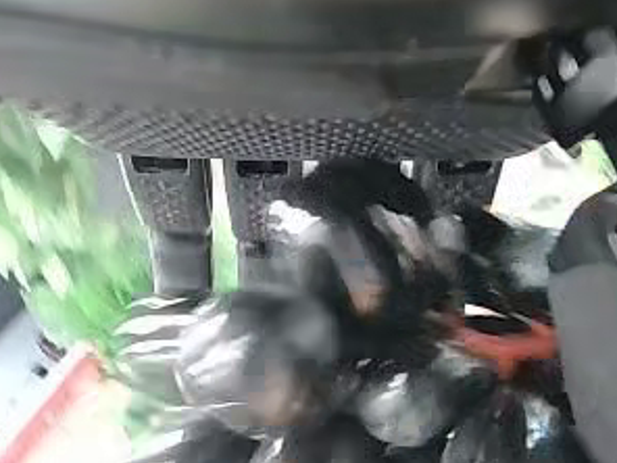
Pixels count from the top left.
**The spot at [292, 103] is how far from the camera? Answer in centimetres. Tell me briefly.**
Around 7 centimetres.

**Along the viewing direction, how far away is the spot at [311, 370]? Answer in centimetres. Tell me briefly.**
8 centimetres or so.

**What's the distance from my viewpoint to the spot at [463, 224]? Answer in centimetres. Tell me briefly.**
Depth: 11 centimetres.

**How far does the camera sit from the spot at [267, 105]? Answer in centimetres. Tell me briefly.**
Depth: 7 centimetres.

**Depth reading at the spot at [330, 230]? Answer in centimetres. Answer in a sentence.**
The spot at [330, 230] sits about 9 centimetres away.

